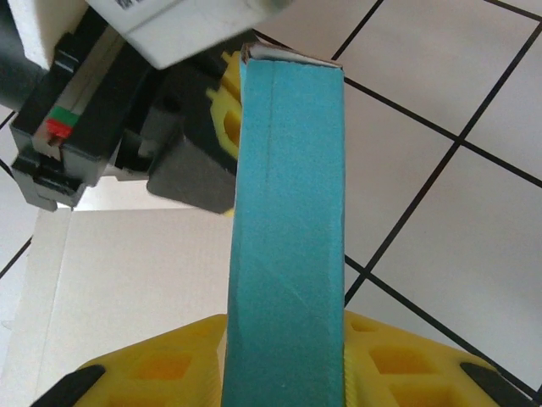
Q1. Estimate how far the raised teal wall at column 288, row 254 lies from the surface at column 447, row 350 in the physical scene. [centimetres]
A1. 3.7 cm

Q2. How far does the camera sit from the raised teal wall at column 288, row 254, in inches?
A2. 2.9 in

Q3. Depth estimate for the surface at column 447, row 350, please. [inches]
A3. 2.6 in

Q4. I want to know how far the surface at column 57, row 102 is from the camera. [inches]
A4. 3.5 in

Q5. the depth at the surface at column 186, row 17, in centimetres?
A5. 7.1 cm

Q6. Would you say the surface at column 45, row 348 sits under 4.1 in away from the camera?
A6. no

